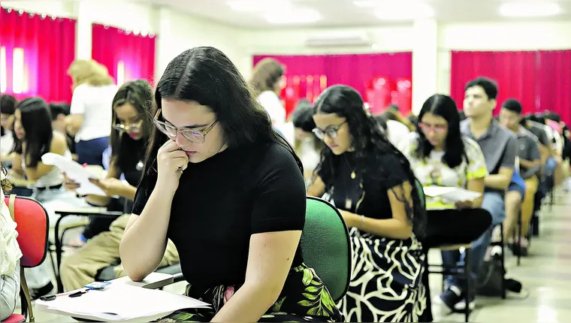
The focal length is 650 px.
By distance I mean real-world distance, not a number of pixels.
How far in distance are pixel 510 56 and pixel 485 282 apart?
29.2ft

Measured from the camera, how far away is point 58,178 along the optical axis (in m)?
3.85

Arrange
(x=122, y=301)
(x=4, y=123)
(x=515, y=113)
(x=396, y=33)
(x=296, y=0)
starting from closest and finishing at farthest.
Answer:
(x=122, y=301)
(x=4, y=123)
(x=515, y=113)
(x=296, y=0)
(x=396, y=33)

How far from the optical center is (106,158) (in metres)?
3.67

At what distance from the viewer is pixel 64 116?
18.2 ft

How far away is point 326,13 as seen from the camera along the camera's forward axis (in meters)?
11.4

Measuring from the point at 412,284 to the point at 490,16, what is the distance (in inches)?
384

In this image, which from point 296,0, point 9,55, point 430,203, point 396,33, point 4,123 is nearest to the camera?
point 430,203

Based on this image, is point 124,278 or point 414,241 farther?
point 414,241

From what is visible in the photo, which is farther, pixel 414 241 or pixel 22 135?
pixel 22 135

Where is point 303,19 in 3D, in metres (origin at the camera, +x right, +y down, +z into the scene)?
(0.33, -2.66, 12.19)

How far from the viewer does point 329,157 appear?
268 cm

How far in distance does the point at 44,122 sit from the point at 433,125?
7.11 ft

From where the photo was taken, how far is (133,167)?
2.98 metres

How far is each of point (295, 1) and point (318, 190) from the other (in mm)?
7168

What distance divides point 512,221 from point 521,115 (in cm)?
169

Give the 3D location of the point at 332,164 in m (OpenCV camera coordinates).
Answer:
(0.19, 0.01, 2.65)

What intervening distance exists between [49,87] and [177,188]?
7.67m

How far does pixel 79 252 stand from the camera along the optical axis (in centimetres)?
279

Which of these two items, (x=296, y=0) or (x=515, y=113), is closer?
(x=515, y=113)

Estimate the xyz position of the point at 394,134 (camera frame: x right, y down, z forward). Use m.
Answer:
(0.84, -0.21, 5.00)

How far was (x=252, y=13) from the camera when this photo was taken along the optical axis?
11.4m

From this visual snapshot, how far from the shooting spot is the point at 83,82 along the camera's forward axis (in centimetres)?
480
